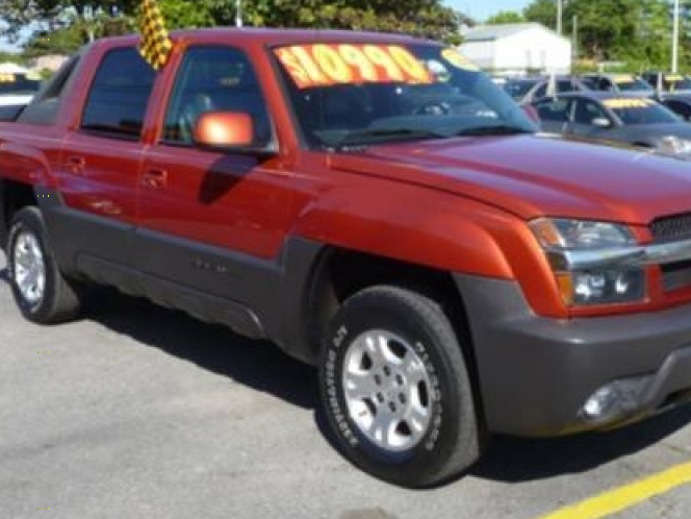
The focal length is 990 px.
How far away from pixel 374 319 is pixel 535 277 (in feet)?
2.47

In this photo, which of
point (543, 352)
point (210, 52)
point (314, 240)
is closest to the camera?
point (543, 352)

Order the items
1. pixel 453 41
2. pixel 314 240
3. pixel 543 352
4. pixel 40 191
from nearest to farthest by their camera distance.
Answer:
pixel 543 352, pixel 314 240, pixel 40 191, pixel 453 41

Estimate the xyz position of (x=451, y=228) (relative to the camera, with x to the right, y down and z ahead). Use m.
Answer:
(0.38, -0.11, 3.56)

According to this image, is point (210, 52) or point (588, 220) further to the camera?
point (210, 52)

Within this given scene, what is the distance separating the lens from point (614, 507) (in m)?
3.77

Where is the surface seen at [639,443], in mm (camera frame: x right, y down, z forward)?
(1293, 807, 4379)

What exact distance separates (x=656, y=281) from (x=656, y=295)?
0.05 m

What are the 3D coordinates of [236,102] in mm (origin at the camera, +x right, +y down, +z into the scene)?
(-514, -741, 4693)

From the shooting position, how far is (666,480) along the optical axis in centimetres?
399

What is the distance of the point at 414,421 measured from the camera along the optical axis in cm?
386

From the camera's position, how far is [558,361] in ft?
11.0

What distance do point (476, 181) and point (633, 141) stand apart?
1073cm

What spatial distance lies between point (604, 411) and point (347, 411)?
43.4 inches

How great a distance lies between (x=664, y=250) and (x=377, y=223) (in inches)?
41.6

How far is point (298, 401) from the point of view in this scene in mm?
4969

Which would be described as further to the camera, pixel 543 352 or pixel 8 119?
pixel 8 119

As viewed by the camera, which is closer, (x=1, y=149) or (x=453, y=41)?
(x=1, y=149)

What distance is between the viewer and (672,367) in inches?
138

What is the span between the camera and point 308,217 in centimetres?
410

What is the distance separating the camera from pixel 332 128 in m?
4.38

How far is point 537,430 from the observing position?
352cm

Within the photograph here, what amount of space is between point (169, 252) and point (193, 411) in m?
0.78
